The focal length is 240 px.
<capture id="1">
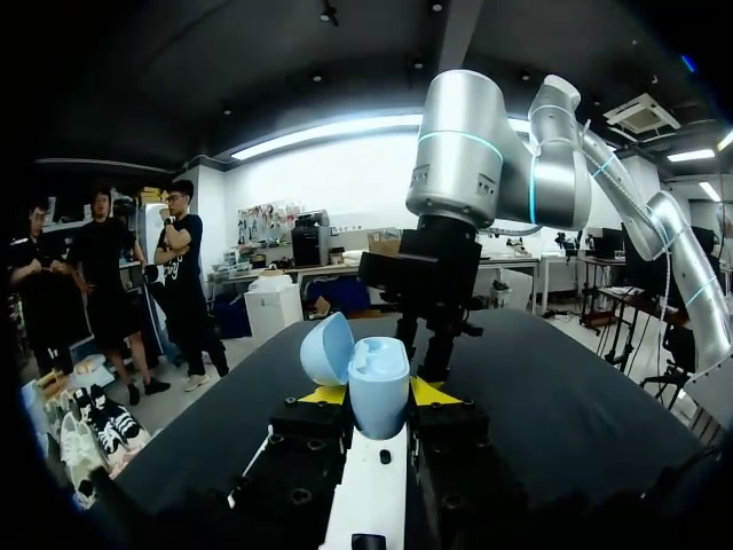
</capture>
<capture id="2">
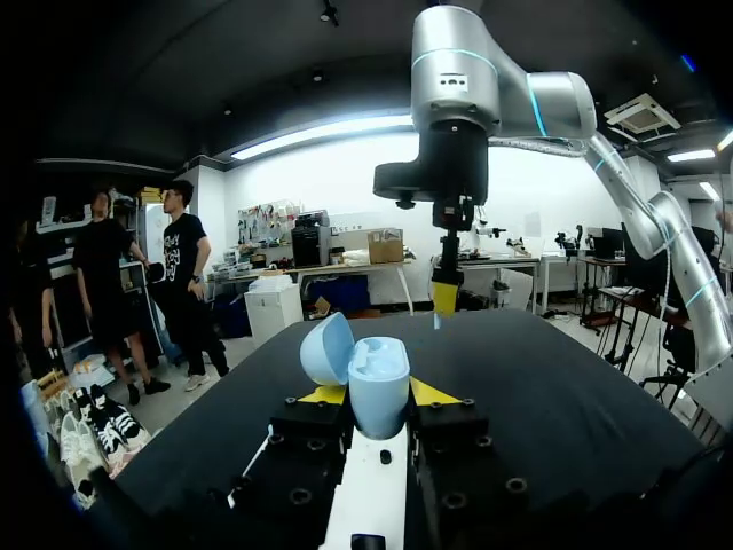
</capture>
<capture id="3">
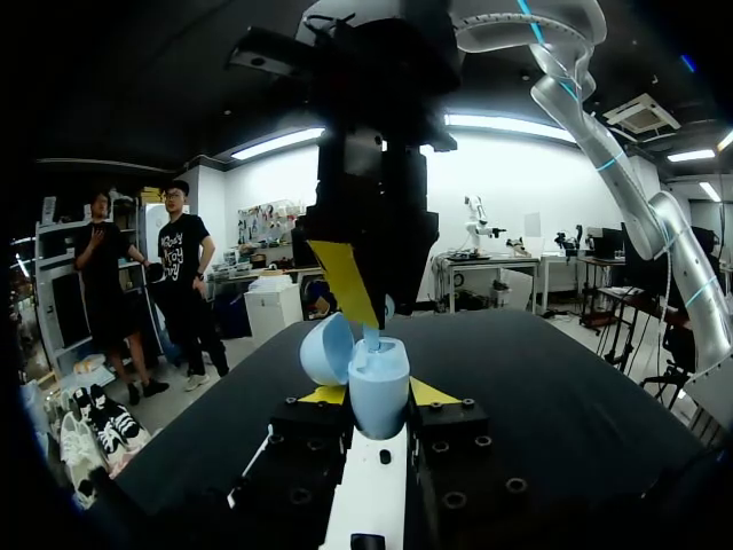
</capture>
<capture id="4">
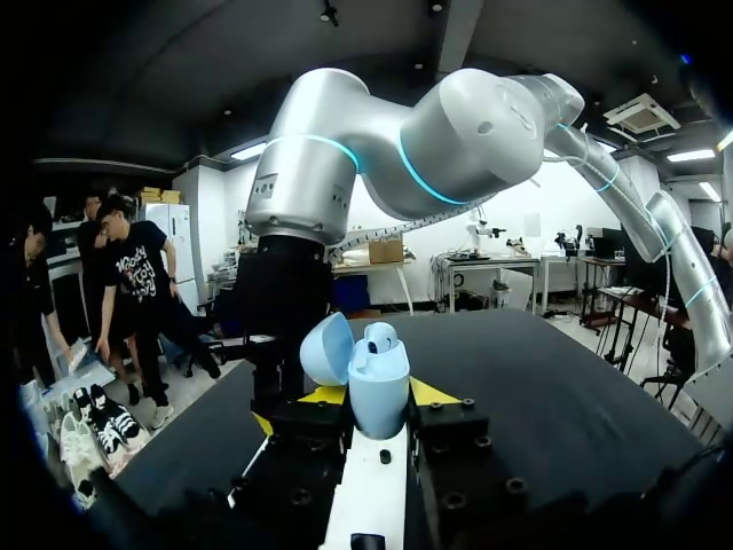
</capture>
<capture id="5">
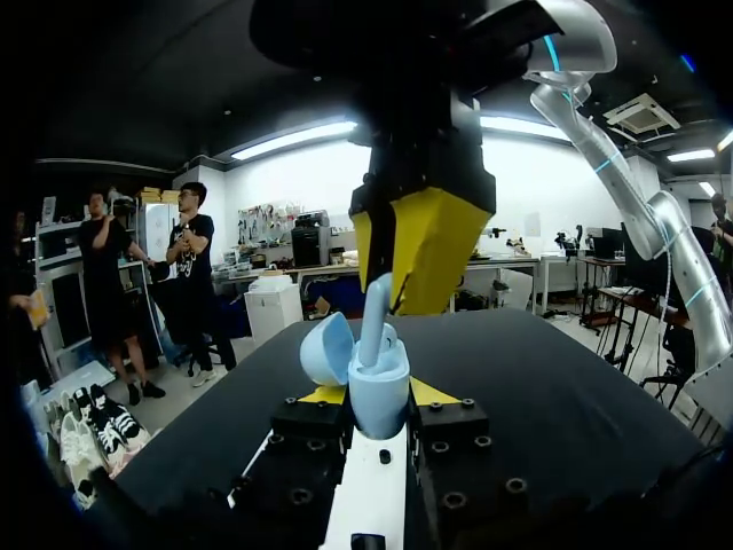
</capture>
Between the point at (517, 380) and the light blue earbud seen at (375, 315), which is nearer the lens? the light blue earbud seen at (375, 315)
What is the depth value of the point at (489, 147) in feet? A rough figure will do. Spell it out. nine feet
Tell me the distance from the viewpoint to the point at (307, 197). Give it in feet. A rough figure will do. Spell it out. ten feet
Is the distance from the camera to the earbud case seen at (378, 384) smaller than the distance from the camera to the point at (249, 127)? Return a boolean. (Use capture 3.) true
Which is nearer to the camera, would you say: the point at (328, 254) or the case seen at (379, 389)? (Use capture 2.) the case seen at (379, 389)
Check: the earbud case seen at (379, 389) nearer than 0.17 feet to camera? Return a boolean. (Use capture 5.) false
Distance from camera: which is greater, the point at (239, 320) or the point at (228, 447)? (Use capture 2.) the point at (239, 320)
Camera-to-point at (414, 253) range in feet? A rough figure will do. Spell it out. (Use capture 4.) ten feet
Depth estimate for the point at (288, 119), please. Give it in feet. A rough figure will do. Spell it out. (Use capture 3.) eight feet
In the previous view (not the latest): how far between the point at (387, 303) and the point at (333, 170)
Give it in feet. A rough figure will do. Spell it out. ten feet
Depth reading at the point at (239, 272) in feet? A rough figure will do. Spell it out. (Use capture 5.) nine feet
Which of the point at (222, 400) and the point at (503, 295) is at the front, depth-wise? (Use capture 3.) the point at (222, 400)
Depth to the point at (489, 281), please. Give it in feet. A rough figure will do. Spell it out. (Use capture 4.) ten feet
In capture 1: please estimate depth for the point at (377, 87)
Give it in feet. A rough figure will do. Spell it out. seven feet
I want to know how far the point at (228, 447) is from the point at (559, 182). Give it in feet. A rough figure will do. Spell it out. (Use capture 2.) thirteen feet
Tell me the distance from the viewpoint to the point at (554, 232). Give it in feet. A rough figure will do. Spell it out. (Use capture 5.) nine feet
